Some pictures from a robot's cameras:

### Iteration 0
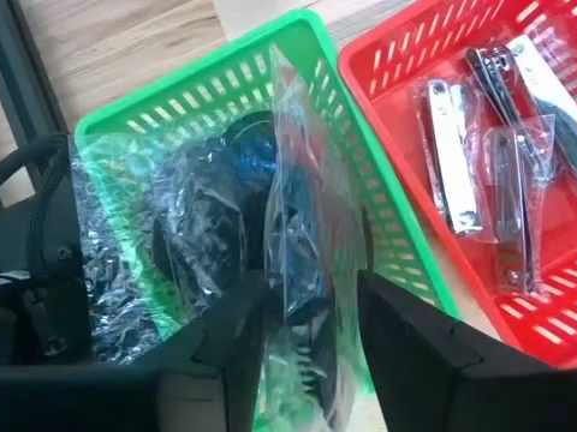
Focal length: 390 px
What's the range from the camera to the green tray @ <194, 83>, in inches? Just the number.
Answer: 6.3
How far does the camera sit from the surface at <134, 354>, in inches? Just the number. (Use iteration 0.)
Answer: 6.2

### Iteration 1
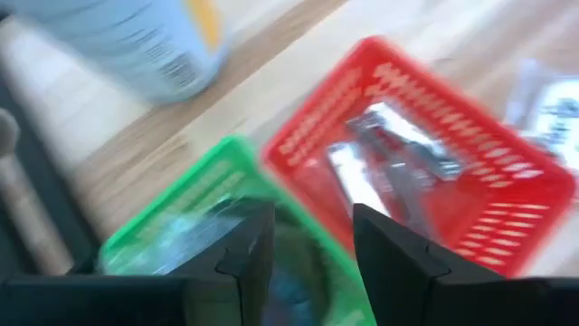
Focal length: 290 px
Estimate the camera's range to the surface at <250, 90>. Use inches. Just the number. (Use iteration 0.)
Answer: 6.8

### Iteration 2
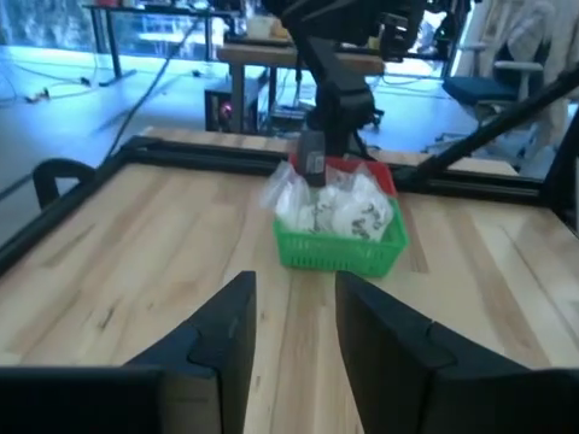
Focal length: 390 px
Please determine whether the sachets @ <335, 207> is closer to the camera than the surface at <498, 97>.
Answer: Yes.
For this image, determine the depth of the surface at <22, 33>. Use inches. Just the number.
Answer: 174.0

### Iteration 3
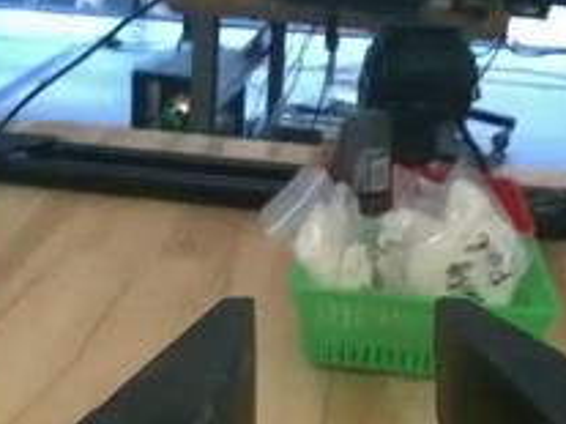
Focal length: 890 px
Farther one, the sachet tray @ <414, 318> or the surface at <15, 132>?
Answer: surface at <15, 132>
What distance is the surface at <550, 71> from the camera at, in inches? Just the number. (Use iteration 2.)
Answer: 100.3
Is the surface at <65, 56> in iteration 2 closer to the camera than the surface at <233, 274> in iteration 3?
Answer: No.
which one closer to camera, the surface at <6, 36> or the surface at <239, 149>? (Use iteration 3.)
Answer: surface at <239, 149>
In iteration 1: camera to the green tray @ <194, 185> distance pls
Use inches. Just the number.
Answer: 7.5
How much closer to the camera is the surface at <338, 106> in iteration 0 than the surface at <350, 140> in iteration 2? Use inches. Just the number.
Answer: 18.9
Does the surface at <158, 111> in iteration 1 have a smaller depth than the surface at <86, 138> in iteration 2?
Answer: Yes.
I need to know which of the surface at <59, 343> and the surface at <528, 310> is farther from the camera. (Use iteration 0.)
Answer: surface at <528, 310>
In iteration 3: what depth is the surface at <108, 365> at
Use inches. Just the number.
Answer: 20.5
